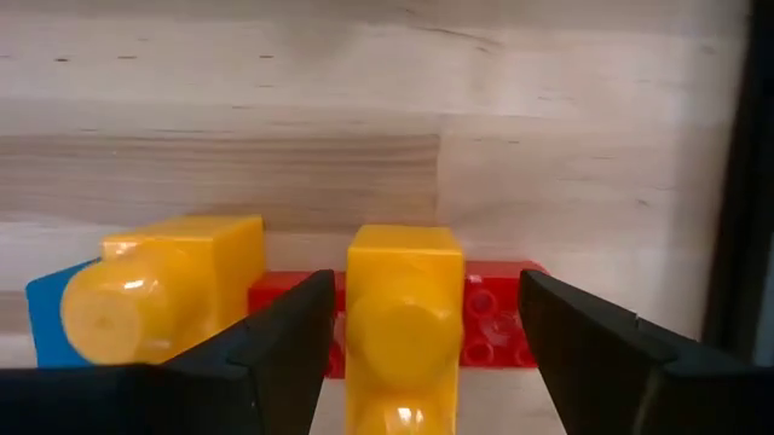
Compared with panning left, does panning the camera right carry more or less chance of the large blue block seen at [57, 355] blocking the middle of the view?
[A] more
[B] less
B
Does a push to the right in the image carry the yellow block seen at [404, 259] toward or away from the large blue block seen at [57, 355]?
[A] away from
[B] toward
A
